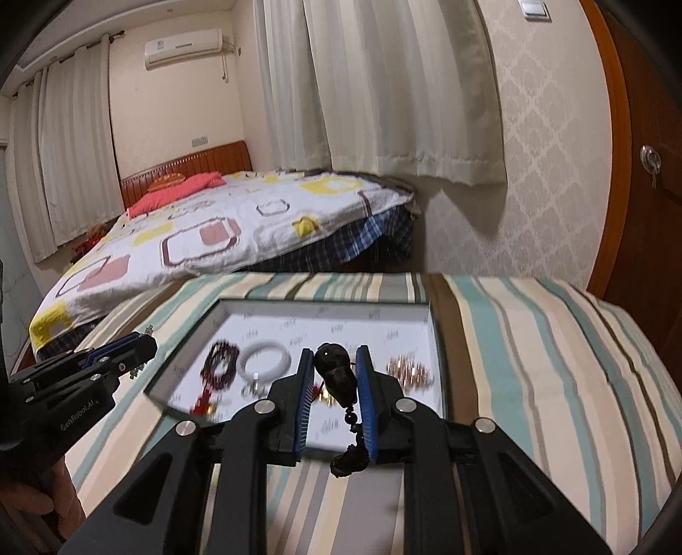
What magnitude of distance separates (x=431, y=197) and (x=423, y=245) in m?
0.216

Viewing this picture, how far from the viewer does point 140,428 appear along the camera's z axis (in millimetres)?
226

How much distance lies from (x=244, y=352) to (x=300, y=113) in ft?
4.136

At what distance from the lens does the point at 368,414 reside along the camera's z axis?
0.249 feet

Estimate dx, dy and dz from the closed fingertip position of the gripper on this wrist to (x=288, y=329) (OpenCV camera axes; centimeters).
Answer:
(-6.5, 1.6, 24.1)

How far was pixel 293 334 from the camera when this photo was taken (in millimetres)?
361

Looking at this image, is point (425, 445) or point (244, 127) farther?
point (244, 127)

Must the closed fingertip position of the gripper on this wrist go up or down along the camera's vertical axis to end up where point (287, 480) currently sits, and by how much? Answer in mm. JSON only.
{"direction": "down", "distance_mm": 132}

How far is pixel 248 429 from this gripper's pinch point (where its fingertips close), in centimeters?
7.0

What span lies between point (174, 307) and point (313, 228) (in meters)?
0.484

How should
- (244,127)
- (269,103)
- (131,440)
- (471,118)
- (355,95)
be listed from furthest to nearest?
(244,127) > (269,103) > (355,95) > (471,118) > (131,440)

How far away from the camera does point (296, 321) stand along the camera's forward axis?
383 millimetres

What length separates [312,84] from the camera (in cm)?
101.2

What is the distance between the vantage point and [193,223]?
83.0 cm

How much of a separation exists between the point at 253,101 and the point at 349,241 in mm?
2067

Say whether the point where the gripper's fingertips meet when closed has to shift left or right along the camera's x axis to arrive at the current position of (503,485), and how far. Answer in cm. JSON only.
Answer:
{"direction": "right", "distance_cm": 4.0}

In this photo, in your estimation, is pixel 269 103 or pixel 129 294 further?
pixel 269 103

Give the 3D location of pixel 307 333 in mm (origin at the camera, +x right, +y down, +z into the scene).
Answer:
(-35, 56, 360)

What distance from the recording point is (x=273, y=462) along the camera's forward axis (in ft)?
0.207

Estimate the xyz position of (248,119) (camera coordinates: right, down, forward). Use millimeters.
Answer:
(-861, -1749, 2126)

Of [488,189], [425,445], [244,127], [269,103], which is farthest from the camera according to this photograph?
[244,127]

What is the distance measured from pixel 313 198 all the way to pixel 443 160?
0.476 metres

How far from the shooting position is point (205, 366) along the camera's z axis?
303 mm

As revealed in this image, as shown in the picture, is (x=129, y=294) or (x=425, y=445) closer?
(x=425, y=445)

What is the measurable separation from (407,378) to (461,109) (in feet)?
2.319

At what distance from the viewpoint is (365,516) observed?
153mm

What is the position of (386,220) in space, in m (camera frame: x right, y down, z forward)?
(0.183, -0.248, 0.859)
